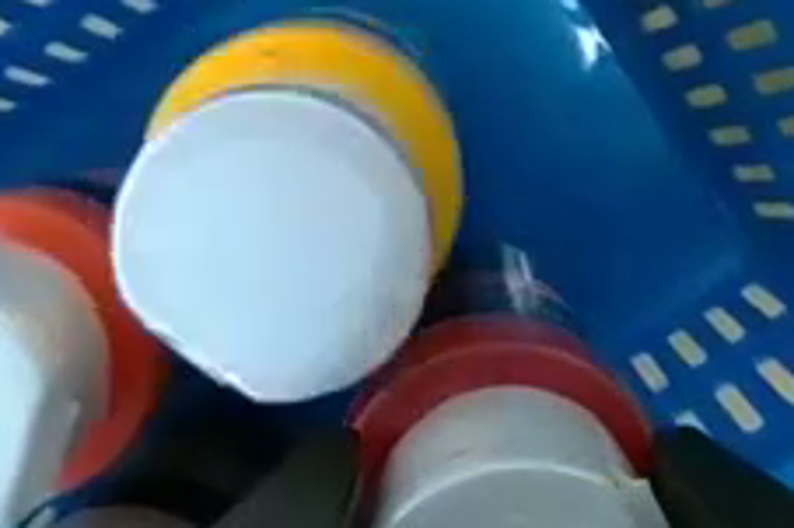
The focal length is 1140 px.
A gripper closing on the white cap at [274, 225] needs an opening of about 2.6 cm.
